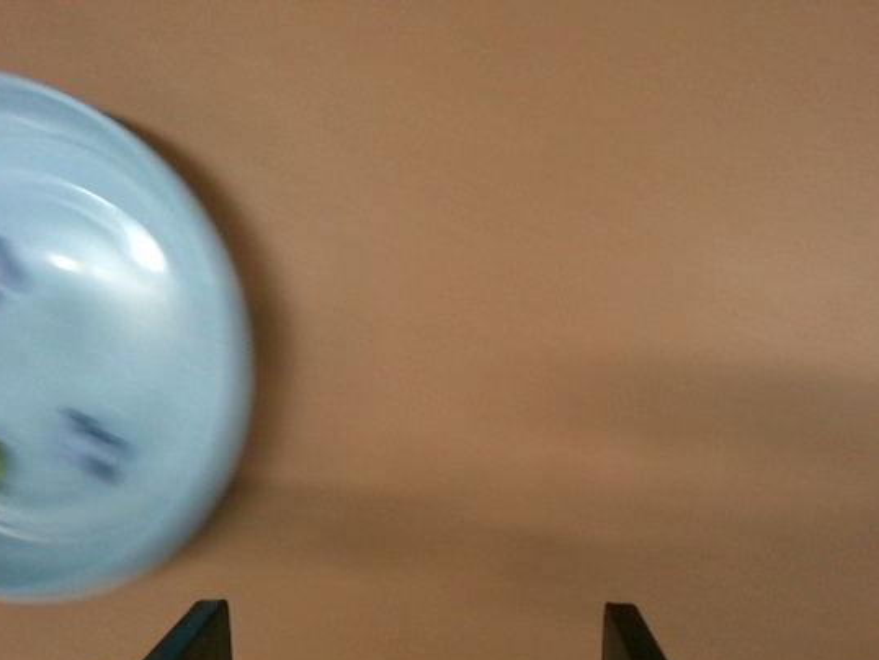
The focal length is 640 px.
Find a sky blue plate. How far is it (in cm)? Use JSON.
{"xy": [110, 361], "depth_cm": 25.8}
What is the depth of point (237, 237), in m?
0.25
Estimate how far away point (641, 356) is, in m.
0.25
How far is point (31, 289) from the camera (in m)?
0.26
